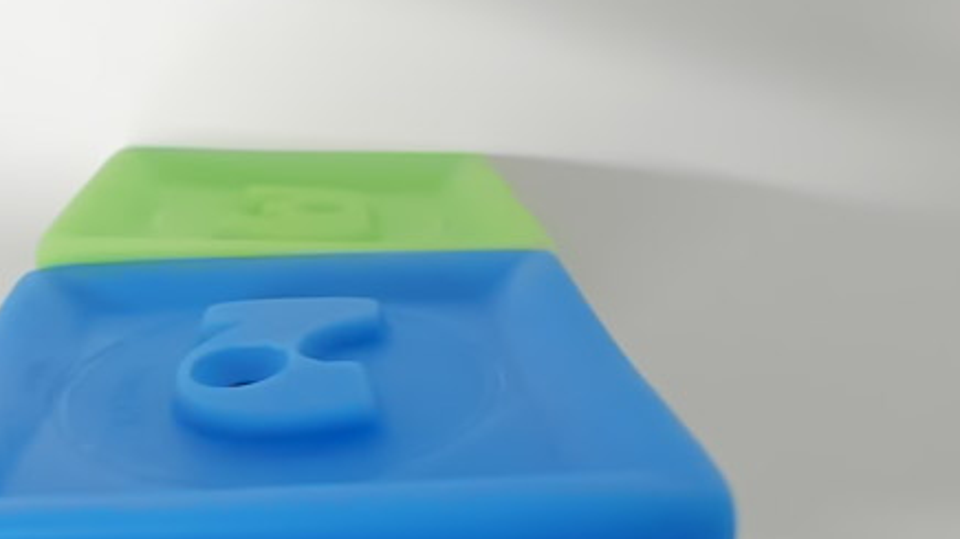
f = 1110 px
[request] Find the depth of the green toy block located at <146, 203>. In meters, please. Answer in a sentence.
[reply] The green toy block located at <146, 203> sits 0.136 m from the camera.
